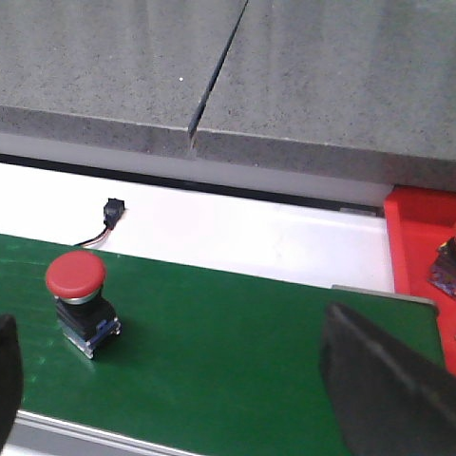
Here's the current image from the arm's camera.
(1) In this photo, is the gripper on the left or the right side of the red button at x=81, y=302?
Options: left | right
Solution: right
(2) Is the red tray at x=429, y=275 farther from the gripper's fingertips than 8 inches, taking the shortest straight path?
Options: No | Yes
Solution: Yes
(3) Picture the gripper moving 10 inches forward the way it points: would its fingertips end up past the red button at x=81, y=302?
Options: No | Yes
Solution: Yes
